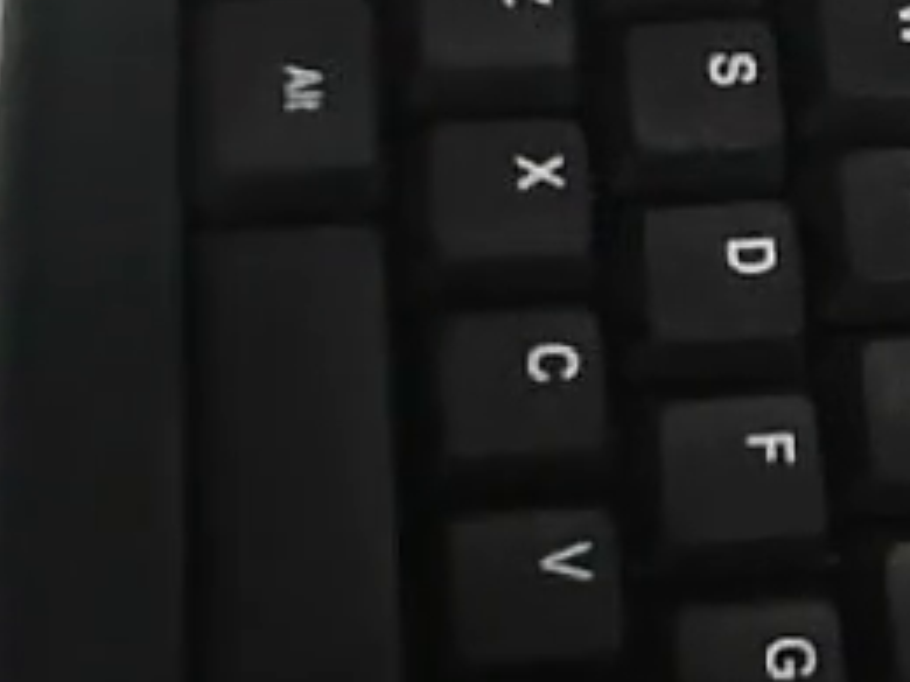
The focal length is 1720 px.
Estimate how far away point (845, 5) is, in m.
0.17
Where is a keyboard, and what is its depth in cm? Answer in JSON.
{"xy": [722, 218], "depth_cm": 16.1}
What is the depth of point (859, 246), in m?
0.16
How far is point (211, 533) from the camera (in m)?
0.15
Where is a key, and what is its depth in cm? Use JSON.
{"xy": [285, 61], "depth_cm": 16.3}
